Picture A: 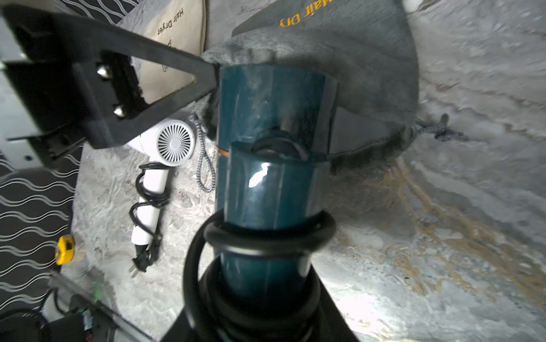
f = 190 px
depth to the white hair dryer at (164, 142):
28.2 centimetres.
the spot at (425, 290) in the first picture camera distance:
15.4 centimetres.
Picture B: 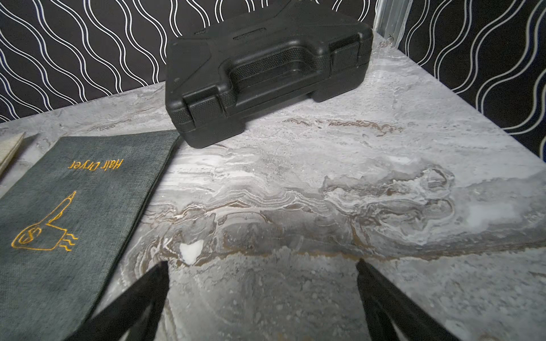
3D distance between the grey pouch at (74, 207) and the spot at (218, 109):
19.0 centimetres.
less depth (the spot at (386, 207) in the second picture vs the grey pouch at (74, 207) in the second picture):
The spot at (386, 207) in the second picture.
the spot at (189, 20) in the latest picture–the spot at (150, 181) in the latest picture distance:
29.4 centimetres.
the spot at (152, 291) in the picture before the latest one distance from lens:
32.3 centimetres.
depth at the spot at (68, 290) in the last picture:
15.7 centimetres.
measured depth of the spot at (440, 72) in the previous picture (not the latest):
17.0 centimetres.
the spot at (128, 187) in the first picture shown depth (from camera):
41.3 centimetres.
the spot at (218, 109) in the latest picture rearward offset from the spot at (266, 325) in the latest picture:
7.6 centimetres.
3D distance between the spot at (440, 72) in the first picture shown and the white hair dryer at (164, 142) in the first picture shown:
32.7 centimetres.
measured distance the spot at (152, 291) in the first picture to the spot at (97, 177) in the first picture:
34.9 centimetres.
